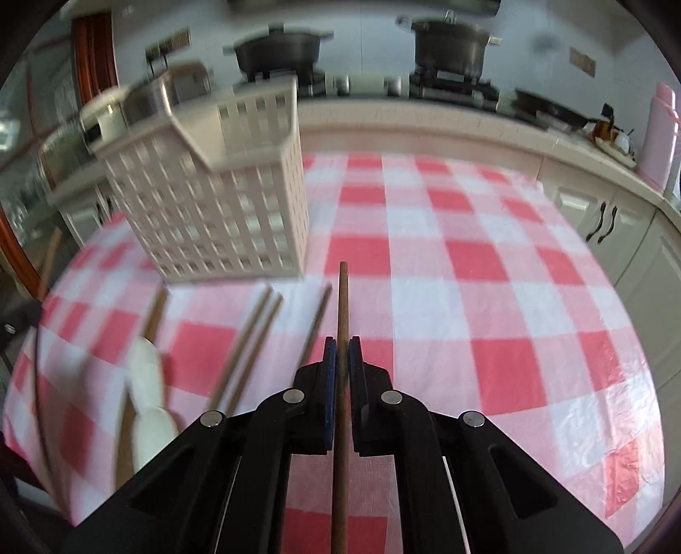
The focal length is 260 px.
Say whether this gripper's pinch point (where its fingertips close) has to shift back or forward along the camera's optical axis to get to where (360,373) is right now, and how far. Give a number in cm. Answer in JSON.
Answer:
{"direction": "back", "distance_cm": 3.5}

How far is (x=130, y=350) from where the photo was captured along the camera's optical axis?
0.552 feet

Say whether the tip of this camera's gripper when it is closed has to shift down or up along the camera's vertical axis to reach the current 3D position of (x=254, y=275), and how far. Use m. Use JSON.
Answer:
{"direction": "up", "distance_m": 0.042}

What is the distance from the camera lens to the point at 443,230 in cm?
25.8

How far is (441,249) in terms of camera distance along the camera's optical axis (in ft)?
0.779

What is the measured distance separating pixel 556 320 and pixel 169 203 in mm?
322

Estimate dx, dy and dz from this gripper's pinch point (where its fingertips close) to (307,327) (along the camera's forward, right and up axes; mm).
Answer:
(55, -26, 4)

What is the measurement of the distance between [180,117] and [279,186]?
138 mm

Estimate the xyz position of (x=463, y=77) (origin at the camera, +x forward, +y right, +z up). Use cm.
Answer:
(44.7, 29.7, 50.0)

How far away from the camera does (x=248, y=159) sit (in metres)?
0.136

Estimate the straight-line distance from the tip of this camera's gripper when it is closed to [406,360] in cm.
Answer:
5.5

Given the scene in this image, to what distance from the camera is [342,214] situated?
0.928 feet

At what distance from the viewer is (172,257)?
0.192 m

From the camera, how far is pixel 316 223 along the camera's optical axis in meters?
0.273

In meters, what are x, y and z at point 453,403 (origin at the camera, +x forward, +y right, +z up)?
(0.139, 0.068, -0.075)

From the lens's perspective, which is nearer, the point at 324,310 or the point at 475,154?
the point at 324,310

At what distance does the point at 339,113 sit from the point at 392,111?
3.34 inches

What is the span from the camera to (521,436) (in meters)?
0.115

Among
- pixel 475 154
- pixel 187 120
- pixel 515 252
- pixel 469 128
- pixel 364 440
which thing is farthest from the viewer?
pixel 475 154

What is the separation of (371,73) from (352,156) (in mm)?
628

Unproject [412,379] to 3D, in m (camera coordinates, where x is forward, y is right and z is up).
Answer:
(0.153, 0.044, -0.061)

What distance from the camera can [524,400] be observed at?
0.131 m

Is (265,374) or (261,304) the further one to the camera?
(261,304)

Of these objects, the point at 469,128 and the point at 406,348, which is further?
the point at 469,128

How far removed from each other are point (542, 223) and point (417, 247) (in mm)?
207

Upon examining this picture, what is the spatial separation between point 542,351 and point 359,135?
408 mm

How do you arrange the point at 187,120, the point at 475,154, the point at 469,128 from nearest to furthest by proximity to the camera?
the point at 187,120, the point at 469,128, the point at 475,154
